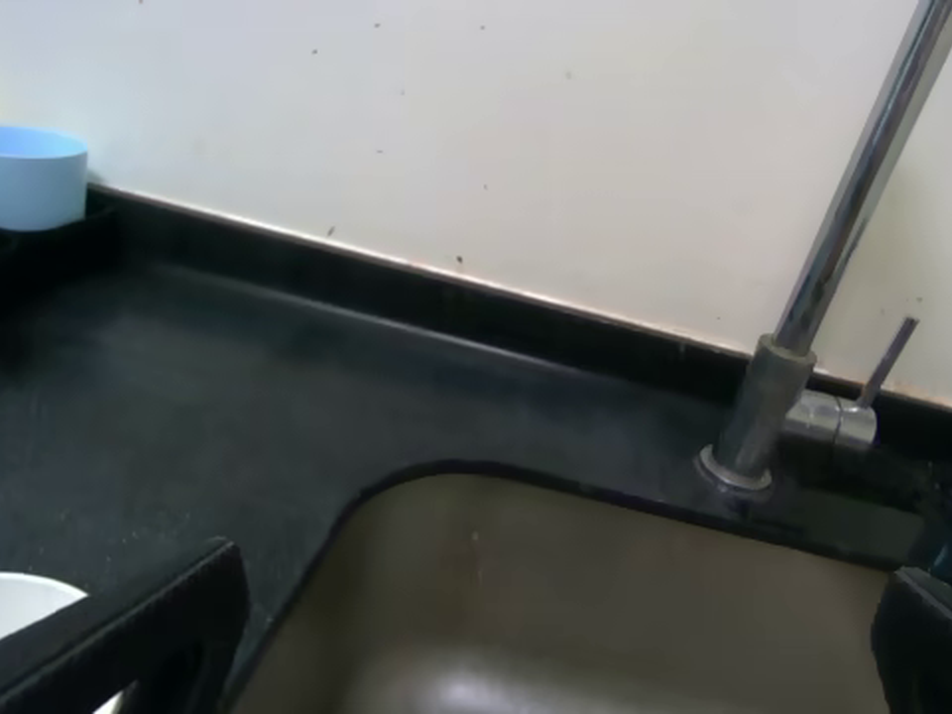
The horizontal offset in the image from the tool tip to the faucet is 5 in to the right.
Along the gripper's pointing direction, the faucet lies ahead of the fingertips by 10 in.
